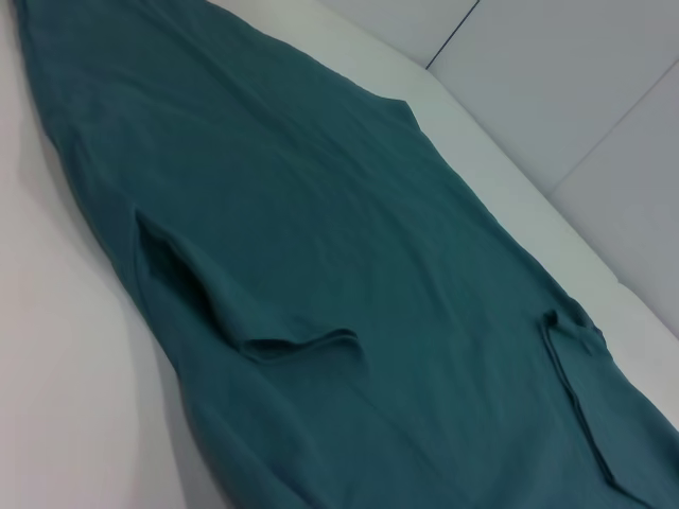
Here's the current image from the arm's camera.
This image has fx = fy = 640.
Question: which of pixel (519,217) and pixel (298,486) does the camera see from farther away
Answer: Pixel (519,217).

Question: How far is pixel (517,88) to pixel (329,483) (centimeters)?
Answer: About 104.2 cm.

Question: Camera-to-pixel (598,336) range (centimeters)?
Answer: About 61.1 cm.

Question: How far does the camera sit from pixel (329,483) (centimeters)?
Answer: About 26.6 cm.

